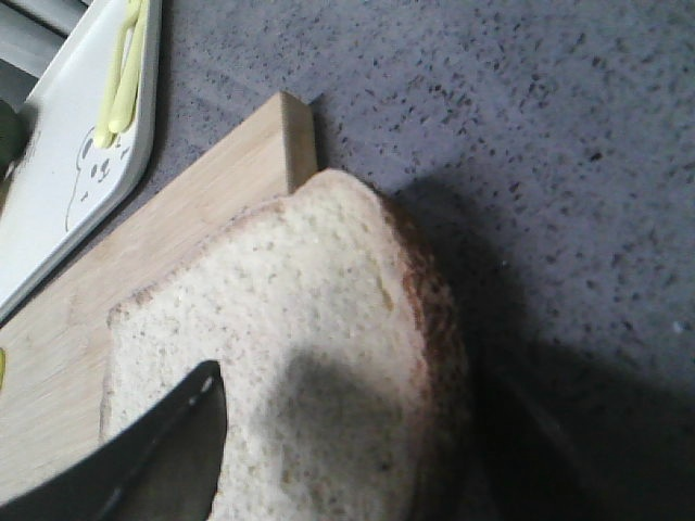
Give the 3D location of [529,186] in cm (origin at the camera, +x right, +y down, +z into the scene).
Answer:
(4.8, -1.6, 13.9)

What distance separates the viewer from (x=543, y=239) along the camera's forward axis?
5.19 inches

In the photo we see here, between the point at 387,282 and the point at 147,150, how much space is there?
0.24 meters

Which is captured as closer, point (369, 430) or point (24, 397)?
point (369, 430)

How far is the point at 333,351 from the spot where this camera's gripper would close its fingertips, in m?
0.01

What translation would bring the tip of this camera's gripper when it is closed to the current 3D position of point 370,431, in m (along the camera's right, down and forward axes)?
(0.002, 0.006, -0.007)

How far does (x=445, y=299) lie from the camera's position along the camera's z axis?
11.8 centimetres

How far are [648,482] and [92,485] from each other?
7.0cm

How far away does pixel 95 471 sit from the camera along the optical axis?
0.241 feet

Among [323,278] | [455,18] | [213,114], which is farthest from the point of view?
[213,114]

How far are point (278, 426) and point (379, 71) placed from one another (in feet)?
0.43

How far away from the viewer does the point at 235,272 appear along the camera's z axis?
158 millimetres

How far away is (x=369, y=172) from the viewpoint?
7.22 inches

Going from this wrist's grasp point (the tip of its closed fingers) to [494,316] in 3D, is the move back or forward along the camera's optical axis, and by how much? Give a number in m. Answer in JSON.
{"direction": "forward", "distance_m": 0.018}

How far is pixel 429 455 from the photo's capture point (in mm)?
100

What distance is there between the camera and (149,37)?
35.1 centimetres

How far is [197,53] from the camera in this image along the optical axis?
32.0cm

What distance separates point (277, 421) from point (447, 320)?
0.05 m

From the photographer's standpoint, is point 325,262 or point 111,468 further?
point 325,262

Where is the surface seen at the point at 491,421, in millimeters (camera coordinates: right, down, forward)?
(28, 33, 103)

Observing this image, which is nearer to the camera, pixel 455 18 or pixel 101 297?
pixel 455 18

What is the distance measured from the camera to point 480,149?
0.505 ft

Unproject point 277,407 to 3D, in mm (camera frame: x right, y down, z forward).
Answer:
(-16, 39, 130)

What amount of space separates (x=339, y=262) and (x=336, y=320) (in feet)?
0.05

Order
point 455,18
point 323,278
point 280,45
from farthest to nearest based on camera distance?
point 280,45 > point 455,18 > point 323,278

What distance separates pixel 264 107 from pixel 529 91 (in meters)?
0.10

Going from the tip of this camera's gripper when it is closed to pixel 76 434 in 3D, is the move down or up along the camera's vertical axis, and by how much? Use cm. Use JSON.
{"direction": "down", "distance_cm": 5.1}
